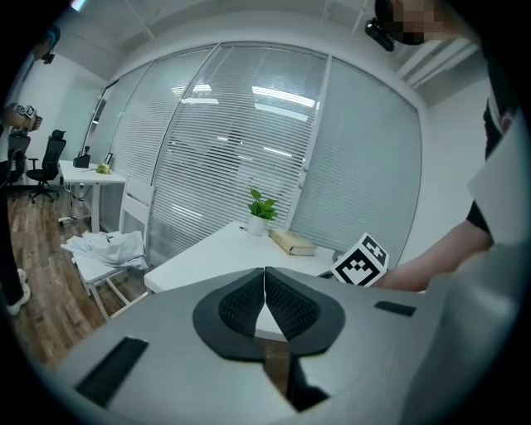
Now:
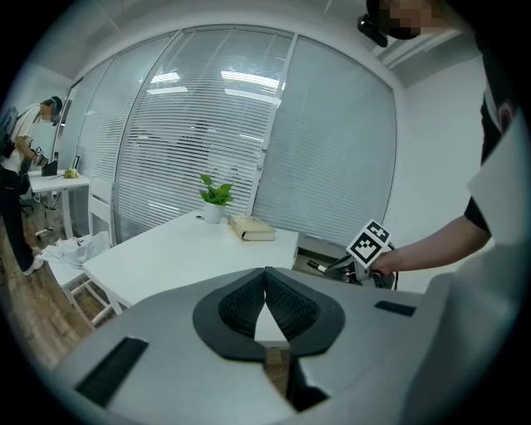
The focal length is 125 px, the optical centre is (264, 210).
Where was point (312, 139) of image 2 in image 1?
[347, 160]
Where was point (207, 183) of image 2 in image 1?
[255, 197]
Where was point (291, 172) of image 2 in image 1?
[327, 191]
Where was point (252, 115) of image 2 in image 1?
[294, 135]
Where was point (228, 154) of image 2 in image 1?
[270, 171]
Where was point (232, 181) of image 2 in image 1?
[274, 197]
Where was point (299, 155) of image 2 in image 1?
[335, 176]
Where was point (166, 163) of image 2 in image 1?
[206, 172]
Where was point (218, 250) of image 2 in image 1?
[273, 263]
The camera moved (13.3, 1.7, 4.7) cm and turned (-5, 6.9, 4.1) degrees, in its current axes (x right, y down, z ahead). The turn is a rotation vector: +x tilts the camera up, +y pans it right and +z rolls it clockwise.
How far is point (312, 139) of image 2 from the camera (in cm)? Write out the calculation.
In image 1: (347, 160)
Lens distortion: too large to triangulate
Depth ≈ 67.8 cm
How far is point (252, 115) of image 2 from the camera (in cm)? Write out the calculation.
In image 1: (294, 135)
Lens distortion: too large to triangulate
Depth ≈ 62.4 cm
